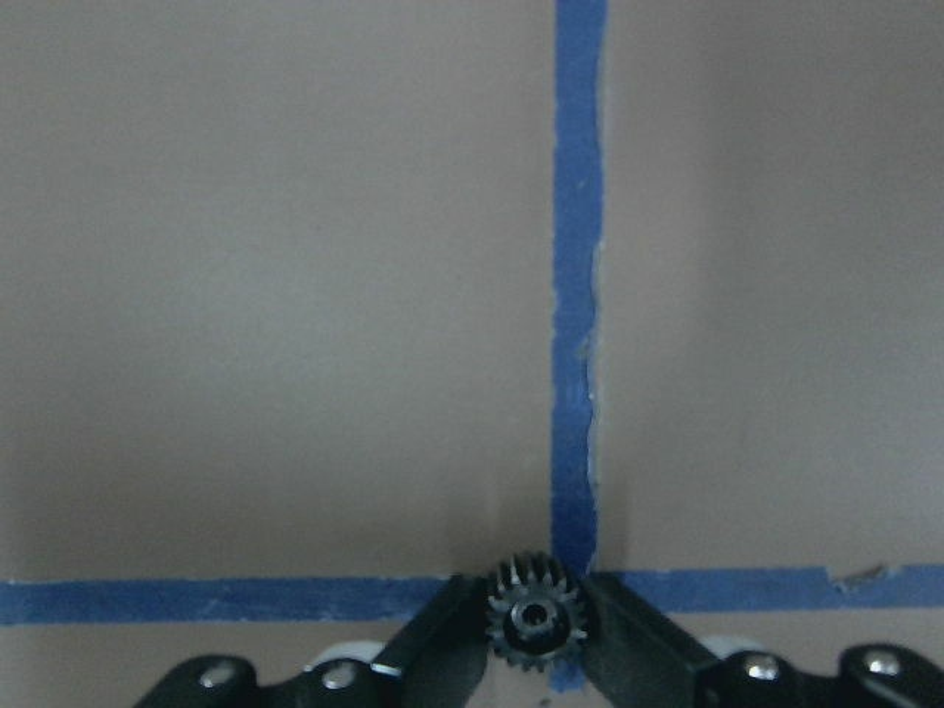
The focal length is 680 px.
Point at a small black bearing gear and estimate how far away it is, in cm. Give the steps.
Pixel: (536, 598)
Endpoints: (488, 612), (584, 612)
Size in the image = 584 - 488 = 96 px
Physical size ≈ 1.9 cm
Distance = focal length × physical size / size in the image = 680 × 1.9 / 96 = 13.5 cm
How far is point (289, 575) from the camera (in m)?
0.148
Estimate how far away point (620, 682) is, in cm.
10.7
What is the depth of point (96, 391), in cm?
14.2
